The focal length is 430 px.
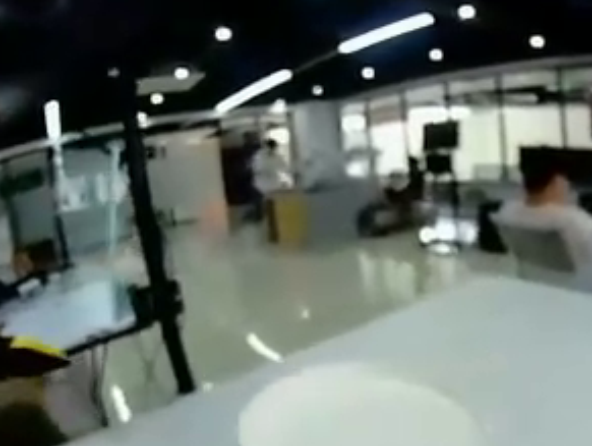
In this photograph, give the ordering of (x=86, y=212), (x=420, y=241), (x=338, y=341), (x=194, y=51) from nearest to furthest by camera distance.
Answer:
(x=338, y=341)
(x=194, y=51)
(x=420, y=241)
(x=86, y=212)

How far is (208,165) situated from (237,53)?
1.942m

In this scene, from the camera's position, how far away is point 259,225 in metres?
6.575

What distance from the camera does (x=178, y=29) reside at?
4.122 m

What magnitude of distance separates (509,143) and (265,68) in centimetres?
353.3

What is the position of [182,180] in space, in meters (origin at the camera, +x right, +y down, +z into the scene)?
(-1.752, -0.705, 6.517)

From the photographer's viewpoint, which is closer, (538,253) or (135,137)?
(135,137)

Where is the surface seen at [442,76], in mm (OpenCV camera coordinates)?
(2057, -2263, 5922)

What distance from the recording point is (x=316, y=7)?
13.305 ft

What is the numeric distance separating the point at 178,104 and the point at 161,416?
6.361 metres

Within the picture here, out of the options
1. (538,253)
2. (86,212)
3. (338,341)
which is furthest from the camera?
(86,212)

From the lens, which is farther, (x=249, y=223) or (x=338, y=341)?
(x=249, y=223)

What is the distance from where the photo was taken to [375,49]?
5868mm

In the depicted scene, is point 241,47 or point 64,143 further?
point 64,143

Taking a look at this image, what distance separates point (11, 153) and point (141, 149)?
21.614 feet

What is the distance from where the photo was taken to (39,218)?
233.53 inches

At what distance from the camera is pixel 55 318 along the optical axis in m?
0.672

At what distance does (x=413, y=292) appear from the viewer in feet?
12.112

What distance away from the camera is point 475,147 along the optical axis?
5.871 meters

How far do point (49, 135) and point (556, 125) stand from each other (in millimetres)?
7245

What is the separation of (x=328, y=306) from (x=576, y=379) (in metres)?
3.181

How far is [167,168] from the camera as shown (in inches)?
255.19

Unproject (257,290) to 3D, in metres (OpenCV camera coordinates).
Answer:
(-0.401, 0.682, 4.411)
